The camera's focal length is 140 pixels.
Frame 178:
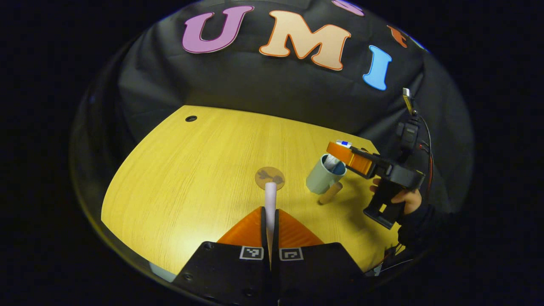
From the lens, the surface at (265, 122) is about 24.1 inches away.
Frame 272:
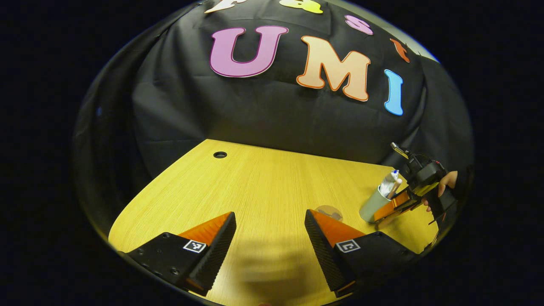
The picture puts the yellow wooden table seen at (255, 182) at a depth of 15.6 inches.
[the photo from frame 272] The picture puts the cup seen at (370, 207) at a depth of 10.7 inches.
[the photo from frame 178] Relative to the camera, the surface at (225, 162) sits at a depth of 15.4 inches.
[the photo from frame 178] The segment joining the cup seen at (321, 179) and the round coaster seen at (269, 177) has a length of 5.7 inches.
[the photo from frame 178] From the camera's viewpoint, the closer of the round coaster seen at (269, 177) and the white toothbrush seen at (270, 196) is the white toothbrush.
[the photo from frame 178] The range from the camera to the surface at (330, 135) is 25.8 inches.
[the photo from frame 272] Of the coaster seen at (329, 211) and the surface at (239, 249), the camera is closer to the surface at (239, 249).
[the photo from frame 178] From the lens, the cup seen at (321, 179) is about 13.0 inches away.
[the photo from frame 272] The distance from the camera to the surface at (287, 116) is 21.2 inches.
